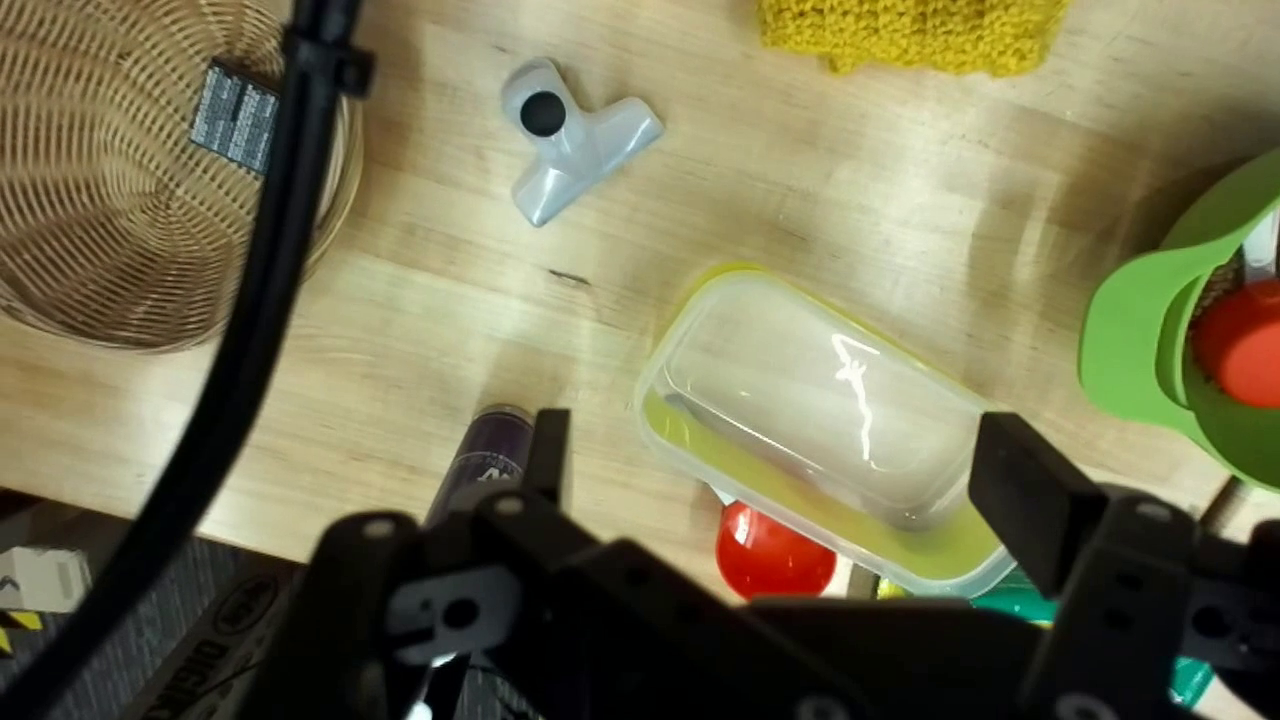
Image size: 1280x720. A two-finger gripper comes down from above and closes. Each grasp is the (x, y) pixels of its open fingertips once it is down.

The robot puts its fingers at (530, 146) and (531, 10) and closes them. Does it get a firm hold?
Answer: No

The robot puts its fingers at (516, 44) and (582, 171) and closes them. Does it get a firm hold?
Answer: No

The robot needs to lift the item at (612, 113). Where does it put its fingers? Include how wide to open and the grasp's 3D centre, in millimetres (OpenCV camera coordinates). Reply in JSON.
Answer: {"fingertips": [[490, 138], [612, 81]], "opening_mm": 69, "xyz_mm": [-46, -128, 374]}

